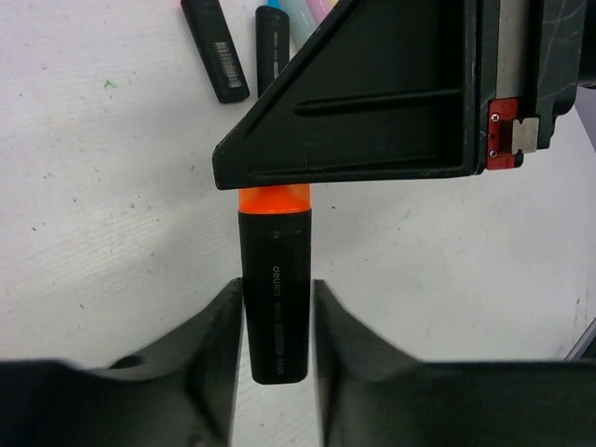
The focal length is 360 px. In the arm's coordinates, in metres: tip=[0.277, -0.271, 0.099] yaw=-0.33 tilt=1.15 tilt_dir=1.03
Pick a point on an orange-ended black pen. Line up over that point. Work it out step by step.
Orange-ended black pen: pixel (274, 213)
Going straight down, the gripper lands at: (283, 286)
Offset right in the picture ~ -0.015 m
Offset up in the picture ~ 0.022 m
Picture right, in the arm's axes = (cos(yaw), sin(yaw)) = (cos(-0.33), sin(-0.33)) = (0.946, -0.324)
Picture up, in the arm's axes = (-sin(yaw), cos(yaw)) = (0.324, 0.946)
Move = offset right * picture right + offset up * picture up = -0.015 * (0.946, -0.324) + 0.022 * (0.324, 0.946) = (-0.007, 0.026) m
New position = tip + move = (0.277, -0.271) + (-0.007, 0.026) = (0.270, -0.245) m
Distance to move = sqrt((-0.007)**2 + 0.026**2) = 0.027 m
Lined up already (within 0.02 m)? 0.027 >= 0.02, so no
